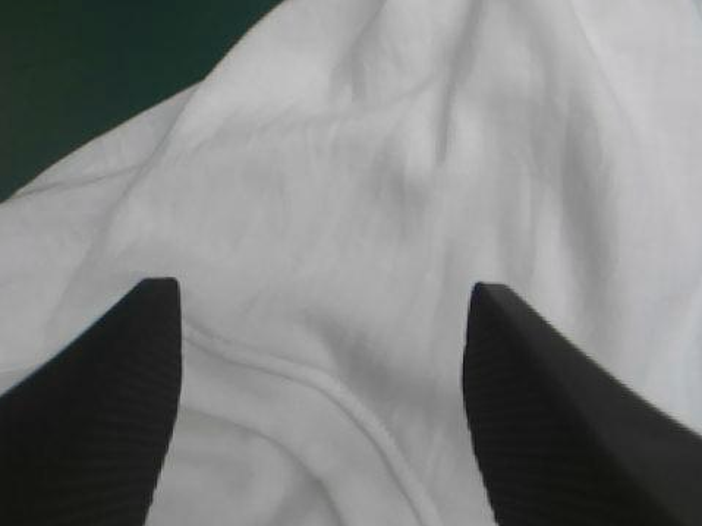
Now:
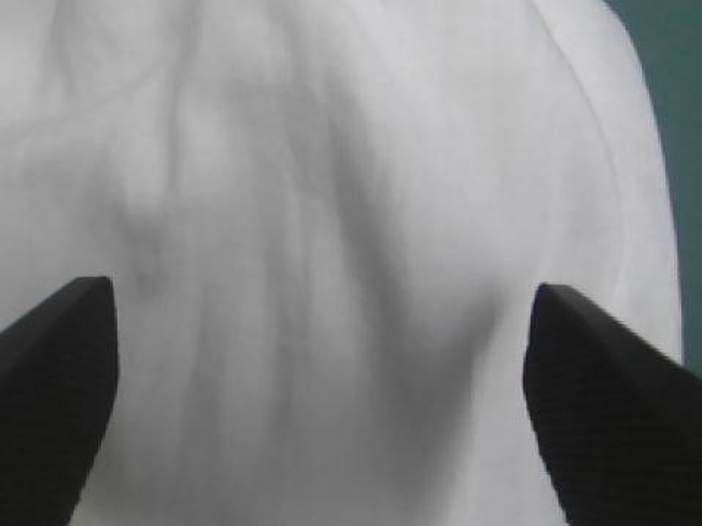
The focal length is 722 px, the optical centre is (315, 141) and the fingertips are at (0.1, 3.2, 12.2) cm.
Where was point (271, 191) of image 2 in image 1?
[510, 177]
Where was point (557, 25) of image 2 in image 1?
out of view
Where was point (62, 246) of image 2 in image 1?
[346, 201]
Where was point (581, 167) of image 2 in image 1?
out of view
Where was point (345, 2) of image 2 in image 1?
[588, 44]
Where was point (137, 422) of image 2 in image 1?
[397, 330]
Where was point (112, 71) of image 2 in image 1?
[395, 82]
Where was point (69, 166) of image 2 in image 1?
[364, 143]
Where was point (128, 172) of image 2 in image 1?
[409, 150]
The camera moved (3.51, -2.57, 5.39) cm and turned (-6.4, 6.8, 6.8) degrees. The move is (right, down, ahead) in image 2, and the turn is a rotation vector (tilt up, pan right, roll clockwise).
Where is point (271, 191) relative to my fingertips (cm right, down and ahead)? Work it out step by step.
Same point in image 1: (510, 177)
Lens distortion: small
Corrected for the turn = (510, 177) rotated by (6.4, -6.8, -6.8) degrees = (419, 79)
Parallax in x = 419 - 271 = 148 px
Pixels from centre = 419 - 315 = 104 px
Depth = (focal length * move right - pixels from centre * move ahead) / parallax = (722 * 3.51 - 104 * 5.39) / 148 = (2534.22 - 560.56) / 148 = 1973.66 / 148 = 13.3 cm
Right of the camera = (x - centre x) * depth / focal length = (271 - 315) * 13.3 / 722 = -0.8 cm
Down from the camera = (y - centre y) * depth / focal length = (191 - 141) * 13.3 / 722 = 0.9 cm
Offset = (right, down, depth) - fingertips = (-0.8, 0.9, 13.3) - (0.1, 3.2, 12.2) = (-0.9, -2.3, 1.1) cm
Would closing now pinch that exact spot? no
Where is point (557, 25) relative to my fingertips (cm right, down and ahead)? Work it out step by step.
Same point in image 1: out of view, so can't triangulate
Depth by eye: about 15.8 cm
Right of the camera = (x - centre x) * depth / focal length = (557 - 315) * 15.8 / 722 = 5.3 cm
Down from the camera = (y - centre y) * depth / focal length = (25 - 141) * 15.8 / 722 = -2.5 cm
Offset = (right, down, depth) - fingertips = (5.3, -2.5, 15.8) - (0.1, 3.2, 12.2) = (5.2, -5.7, 3.6) cm
Would closing now pinch that exact spot? no
